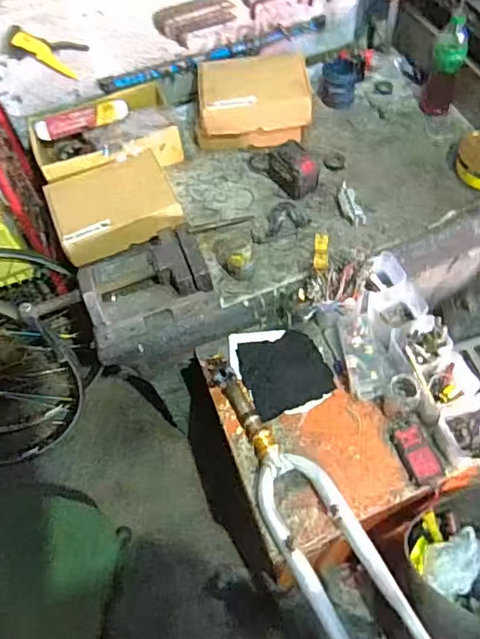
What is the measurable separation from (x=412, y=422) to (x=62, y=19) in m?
1.15

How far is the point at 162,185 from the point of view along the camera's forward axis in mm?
1255

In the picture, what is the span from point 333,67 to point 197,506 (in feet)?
3.99

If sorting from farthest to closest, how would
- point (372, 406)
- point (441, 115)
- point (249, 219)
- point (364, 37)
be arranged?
point (364, 37)
point (441, 115)
point (249, 219)
point (372, 406)

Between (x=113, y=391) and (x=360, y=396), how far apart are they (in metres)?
0.84

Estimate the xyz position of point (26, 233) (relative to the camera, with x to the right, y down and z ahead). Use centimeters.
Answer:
(-53.0, -22.0, 140.5)

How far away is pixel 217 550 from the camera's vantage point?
1440mm

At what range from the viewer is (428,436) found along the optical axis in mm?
1048

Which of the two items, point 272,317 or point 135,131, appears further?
point 135,131

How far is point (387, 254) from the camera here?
46.34 inches

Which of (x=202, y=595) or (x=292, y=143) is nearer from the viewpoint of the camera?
(x=292, y=143)

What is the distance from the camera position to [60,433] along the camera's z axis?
1632 mm

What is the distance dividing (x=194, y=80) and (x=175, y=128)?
206 millimetres

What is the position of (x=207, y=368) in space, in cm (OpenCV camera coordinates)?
(-6.1, 9.3, 112.2)

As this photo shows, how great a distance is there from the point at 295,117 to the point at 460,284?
72.5 centimetres

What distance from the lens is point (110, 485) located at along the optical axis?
157.4 cm

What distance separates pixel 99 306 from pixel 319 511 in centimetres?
56.4

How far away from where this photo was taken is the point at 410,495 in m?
1.01

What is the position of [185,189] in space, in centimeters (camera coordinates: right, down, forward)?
(-13.1, -32.0, 133.0)

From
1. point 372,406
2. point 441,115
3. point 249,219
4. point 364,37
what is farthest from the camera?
point 364,37

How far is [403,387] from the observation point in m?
1.06

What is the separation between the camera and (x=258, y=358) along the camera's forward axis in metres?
1.19
